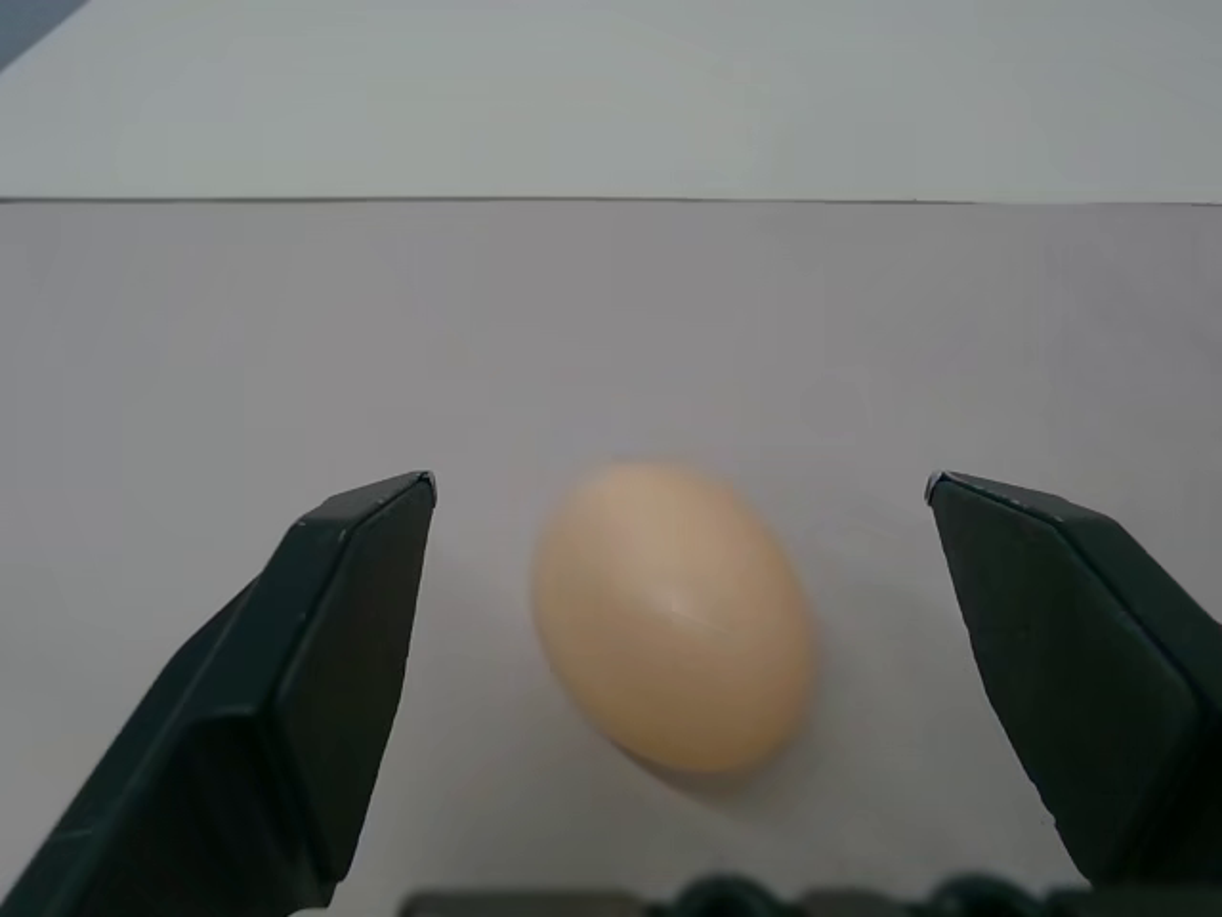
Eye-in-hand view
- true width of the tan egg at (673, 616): 0.051 meters
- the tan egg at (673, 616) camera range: 0.115 meters
